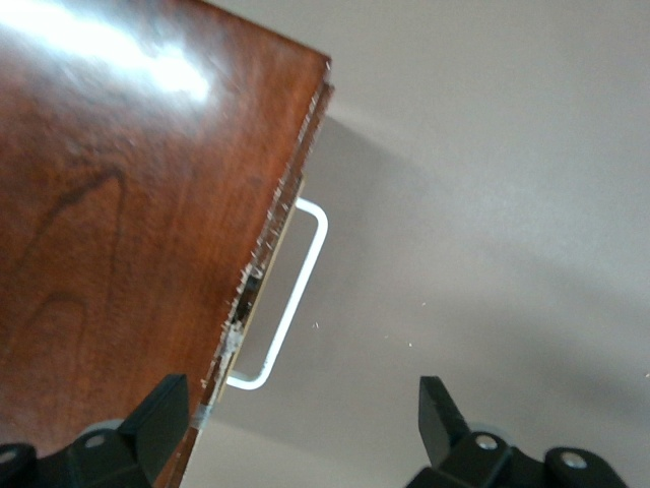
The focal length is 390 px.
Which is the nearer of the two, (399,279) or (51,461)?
(51,461)

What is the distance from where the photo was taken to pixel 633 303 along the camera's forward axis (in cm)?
49.3

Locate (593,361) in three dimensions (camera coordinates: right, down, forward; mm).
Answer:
(343, 146, 504)

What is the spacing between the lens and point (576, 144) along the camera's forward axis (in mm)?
461

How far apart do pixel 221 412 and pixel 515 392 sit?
1.252ft

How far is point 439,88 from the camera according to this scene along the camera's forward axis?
44.7 cm

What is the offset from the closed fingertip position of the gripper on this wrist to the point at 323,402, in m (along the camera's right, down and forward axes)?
(0.004, 0.136, 0.342)

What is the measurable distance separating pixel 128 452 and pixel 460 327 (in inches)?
17.65

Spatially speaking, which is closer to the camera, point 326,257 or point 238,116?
point 238,116

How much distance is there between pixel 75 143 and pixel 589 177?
521mm

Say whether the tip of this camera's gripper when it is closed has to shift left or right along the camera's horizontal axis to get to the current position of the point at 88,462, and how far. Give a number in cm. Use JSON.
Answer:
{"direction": "left", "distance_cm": 5.0}

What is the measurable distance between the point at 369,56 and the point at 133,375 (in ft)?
1.283

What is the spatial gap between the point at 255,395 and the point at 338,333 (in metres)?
0.135

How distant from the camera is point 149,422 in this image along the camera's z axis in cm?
11.9

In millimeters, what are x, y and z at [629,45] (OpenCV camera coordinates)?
(341, -230, 444)

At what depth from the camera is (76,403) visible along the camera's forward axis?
0.886 feet

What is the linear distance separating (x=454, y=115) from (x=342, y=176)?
0.146 m

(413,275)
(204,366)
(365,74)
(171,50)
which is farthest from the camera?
(413,275)

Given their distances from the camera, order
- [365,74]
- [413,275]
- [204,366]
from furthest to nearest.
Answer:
[413,275]
[365,74]
[204,366]

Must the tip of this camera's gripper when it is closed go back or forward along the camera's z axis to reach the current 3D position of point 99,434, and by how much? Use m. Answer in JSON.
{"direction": "back", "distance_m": 0.054}

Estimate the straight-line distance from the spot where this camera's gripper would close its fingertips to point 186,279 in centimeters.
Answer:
13.2

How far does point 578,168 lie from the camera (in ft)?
1.527

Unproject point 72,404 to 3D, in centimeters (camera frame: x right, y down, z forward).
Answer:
(-17.7, 10.8, 27.0)

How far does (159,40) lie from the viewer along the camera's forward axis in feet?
0.767

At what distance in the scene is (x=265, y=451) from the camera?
516mm

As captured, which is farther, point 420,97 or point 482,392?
point 482,392

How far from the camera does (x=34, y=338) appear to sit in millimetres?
261
